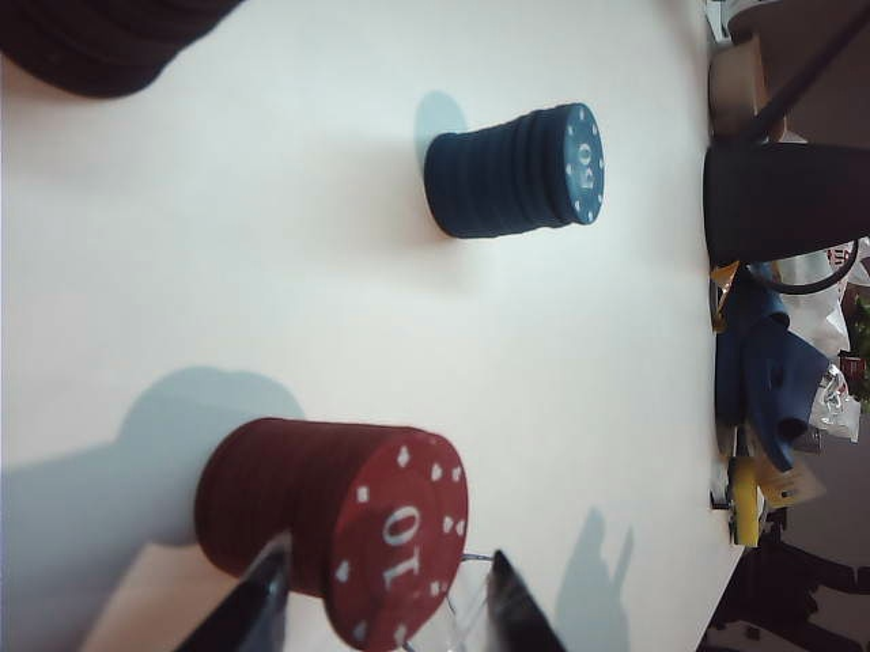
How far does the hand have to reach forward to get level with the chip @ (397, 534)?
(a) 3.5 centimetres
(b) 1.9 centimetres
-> b
